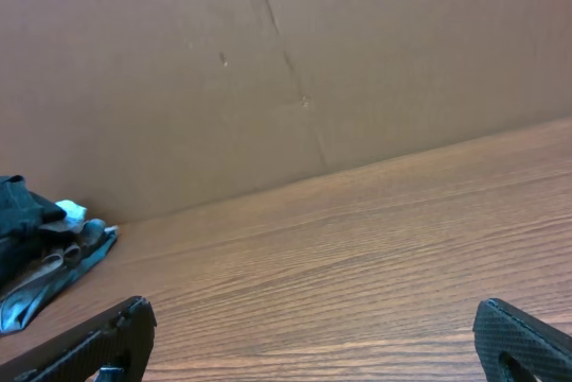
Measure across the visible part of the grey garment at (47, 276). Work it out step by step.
Physical size ≈ 6.4 cm
Edges: (34, 261), (60, 291)
Apparent size = √((60 − 34)² + (291 − 261)²) = 40 px
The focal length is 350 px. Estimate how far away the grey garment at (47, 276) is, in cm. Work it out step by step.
Depth = focal length × physical size ÷ apparent size = 350 × 6.4 ÷ 40 = 56.0 cm
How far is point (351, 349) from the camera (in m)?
0.299
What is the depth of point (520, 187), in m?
0.428
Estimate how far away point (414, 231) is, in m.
0.416
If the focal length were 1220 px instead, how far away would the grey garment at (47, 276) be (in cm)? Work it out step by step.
Depth = focal length × physical size ÷ apparent size = 1220 × 6.4 ÷ 40 = 195.2 cm
